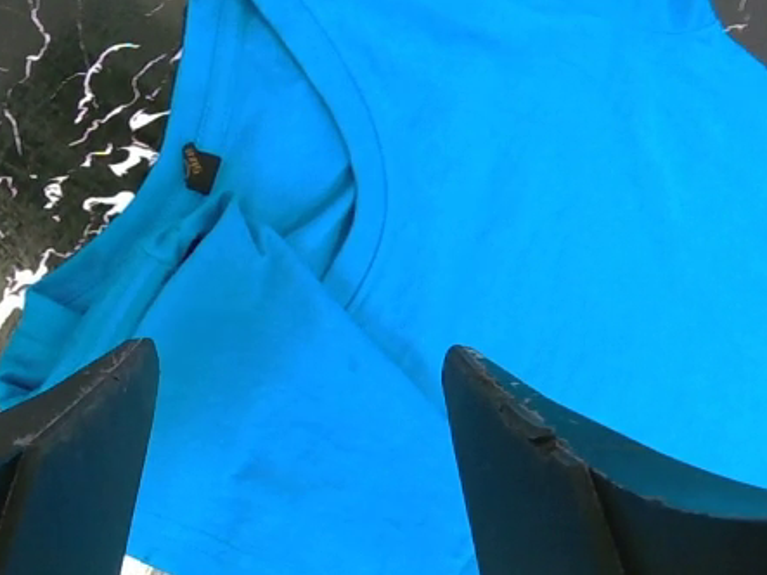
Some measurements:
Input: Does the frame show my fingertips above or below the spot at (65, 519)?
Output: above
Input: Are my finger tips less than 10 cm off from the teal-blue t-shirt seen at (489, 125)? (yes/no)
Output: no
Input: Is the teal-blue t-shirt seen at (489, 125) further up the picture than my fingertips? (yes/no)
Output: yes
